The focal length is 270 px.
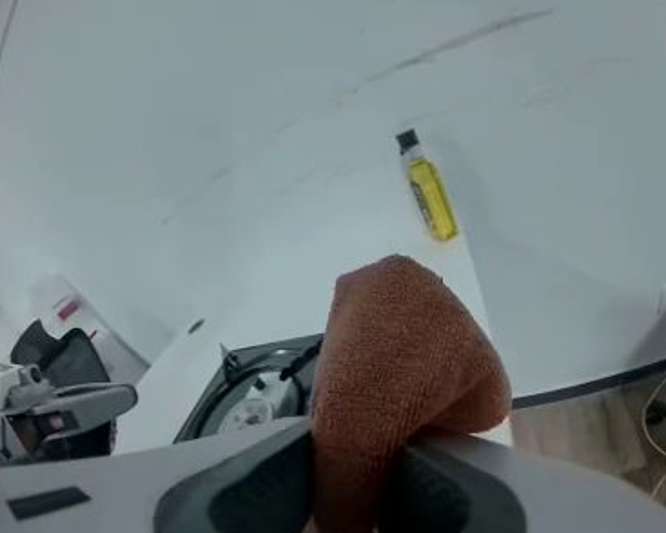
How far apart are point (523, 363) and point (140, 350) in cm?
182.6

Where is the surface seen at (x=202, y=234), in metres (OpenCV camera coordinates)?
(-0.374, -0.093, 0.747)

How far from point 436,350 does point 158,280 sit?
1086mm

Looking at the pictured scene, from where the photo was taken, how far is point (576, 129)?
1.222 ft

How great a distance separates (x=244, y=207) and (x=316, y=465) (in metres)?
0.654

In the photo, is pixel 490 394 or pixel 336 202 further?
pixel 336 202

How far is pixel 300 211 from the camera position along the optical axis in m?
0.626

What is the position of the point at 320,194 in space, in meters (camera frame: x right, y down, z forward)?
(-0.028, -0.157, 0.593)

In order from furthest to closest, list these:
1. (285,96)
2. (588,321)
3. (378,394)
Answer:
(588,321), (285,96), (378,394)

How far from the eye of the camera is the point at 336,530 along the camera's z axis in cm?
8.1

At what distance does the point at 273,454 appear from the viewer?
68mm

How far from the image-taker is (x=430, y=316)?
9.0 cm

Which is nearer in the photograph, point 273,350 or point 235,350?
point 273,350

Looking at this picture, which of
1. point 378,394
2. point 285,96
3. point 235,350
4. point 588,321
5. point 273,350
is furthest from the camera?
point 588,321

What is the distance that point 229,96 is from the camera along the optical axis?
0.519 meters

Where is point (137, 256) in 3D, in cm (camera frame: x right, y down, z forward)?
(-71.9, -4.4, 89.2)

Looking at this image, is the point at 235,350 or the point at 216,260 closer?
the point at 235,350

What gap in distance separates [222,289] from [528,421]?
1158 millimetres

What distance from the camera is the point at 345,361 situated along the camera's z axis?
0.088 metres

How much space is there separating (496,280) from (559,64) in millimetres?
463

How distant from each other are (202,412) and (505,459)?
12.78 inches

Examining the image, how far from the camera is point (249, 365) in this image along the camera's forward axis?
0.984ft

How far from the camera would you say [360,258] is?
61.9 centimetres
